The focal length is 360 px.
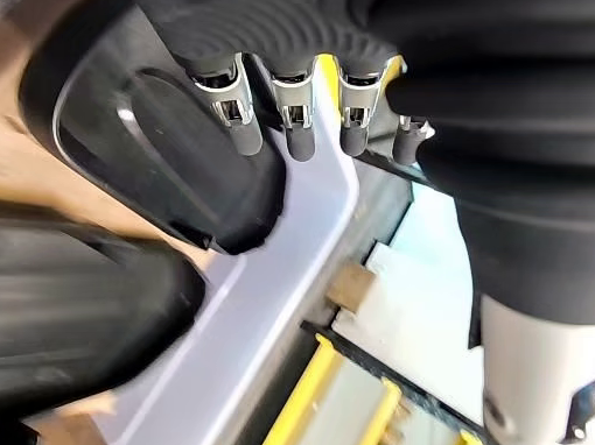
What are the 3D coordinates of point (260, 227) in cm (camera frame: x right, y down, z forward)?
(-4.2, 0.6, 42.3)

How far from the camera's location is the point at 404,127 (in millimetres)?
138

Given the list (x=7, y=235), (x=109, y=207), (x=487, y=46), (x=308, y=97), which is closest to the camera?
(x=487, y=46)

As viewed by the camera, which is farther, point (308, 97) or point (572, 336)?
point (308, 97)

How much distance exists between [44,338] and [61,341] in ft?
0.044

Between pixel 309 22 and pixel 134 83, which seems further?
pixel 134 83

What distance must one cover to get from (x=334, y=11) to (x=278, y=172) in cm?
33.8

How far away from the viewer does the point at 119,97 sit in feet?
0.883

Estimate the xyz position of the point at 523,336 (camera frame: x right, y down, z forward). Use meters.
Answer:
(0.043, 0.021, 0.066)

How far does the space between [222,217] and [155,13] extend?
30.6 centimetres

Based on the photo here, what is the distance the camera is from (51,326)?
0.298 meters

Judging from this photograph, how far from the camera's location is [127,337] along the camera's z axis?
347 mm

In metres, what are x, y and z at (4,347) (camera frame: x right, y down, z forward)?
(-0.212, 0.091, 0.278)

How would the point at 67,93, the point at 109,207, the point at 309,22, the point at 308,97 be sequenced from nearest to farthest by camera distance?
the point at 309,22 → the point at 308,97 → the point at 67,93 → the point at 109,207

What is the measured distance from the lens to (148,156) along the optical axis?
0.990 feet

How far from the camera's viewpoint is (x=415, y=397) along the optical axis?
1526 mm

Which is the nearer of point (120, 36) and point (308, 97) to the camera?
point (308, 97)

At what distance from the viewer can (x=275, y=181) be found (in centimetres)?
40.8

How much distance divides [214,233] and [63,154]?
0.542 feet

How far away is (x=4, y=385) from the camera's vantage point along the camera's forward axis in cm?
28.5

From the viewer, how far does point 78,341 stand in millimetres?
318

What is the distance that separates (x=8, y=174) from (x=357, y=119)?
23.8cm
